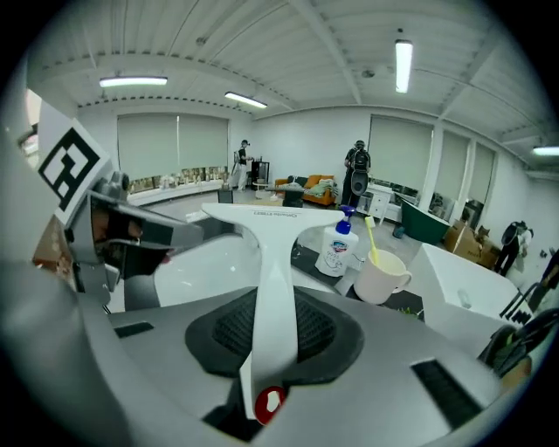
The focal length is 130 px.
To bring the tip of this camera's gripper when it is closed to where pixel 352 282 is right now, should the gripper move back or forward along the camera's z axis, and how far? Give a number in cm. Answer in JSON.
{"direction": "forward", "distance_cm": 17.2}

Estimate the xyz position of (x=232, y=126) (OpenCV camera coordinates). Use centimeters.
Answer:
(-157.2, -330.8, 383.2)

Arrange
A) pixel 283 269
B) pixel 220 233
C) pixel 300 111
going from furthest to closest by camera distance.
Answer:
pixel 300 111 > pixel 220 233 > pixel 283 269

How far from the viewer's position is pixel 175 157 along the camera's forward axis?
10.102 ft

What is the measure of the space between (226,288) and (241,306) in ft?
0.76

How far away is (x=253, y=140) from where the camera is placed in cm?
450.4

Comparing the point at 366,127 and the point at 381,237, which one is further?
the point at 366,127

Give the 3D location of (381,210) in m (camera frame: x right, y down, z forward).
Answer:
(2.247, -0.240, 2.447)

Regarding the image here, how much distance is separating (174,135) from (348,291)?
4.85m

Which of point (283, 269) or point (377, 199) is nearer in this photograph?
point (283, 269)

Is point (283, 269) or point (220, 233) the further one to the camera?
point (220, 233)

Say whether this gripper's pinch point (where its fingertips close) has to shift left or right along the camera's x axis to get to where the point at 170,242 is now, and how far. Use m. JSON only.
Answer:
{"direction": "left", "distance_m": 0.105}

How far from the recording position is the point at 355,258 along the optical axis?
4.900ft

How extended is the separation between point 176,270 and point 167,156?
4.42 metres

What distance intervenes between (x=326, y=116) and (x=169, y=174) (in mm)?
4762

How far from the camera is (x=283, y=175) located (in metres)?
4.25

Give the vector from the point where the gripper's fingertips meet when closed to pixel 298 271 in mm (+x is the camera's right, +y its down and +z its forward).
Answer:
(58, 73, 217)

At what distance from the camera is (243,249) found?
43.2 cm

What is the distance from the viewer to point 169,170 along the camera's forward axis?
10.188 feet

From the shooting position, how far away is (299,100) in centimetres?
290.6

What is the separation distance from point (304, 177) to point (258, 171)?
1.54 metres

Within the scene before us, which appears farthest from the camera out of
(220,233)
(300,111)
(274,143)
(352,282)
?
(274,143)

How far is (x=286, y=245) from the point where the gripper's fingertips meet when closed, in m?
0.04

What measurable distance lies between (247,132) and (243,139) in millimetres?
336

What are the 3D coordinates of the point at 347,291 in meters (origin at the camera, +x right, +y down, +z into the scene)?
(0.156, 0.157, 0.258)

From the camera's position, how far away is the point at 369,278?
0.714ft

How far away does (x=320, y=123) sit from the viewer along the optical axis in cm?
307.1
